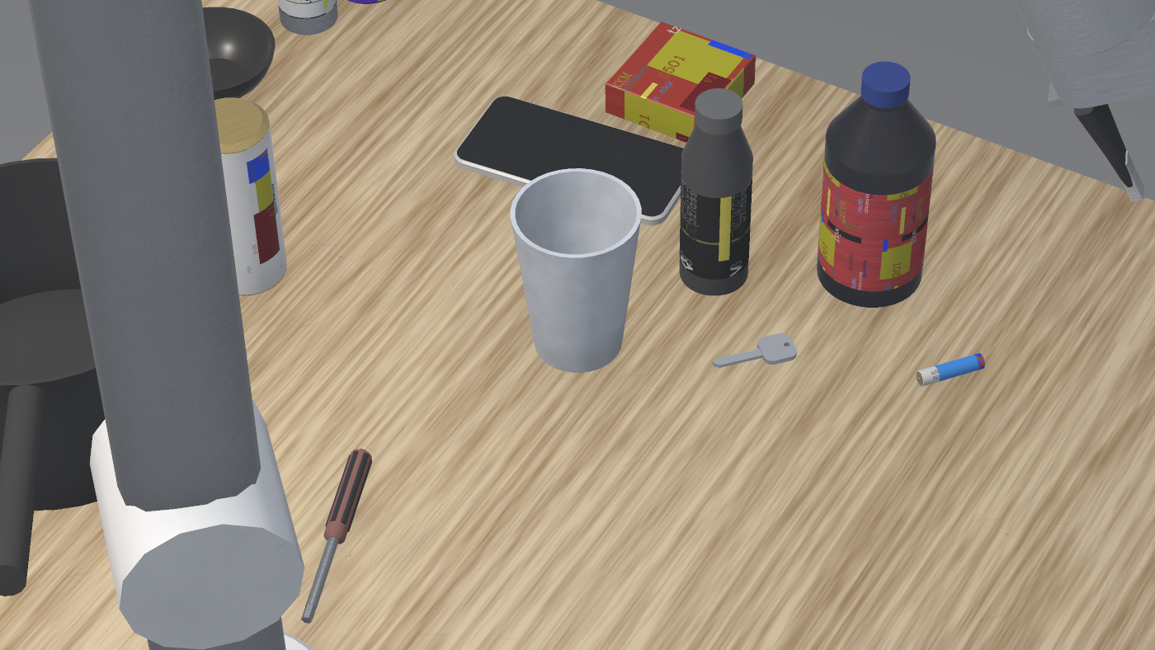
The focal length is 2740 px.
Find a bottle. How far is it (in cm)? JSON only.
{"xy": [876, 193], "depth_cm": 172.7}
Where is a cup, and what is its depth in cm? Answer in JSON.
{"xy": [577, 284], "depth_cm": 169.2}
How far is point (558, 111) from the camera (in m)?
1.929
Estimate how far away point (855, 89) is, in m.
3.311
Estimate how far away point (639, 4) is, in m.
3.432
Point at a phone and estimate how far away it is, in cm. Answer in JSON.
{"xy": [567, 142], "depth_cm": 190.6}
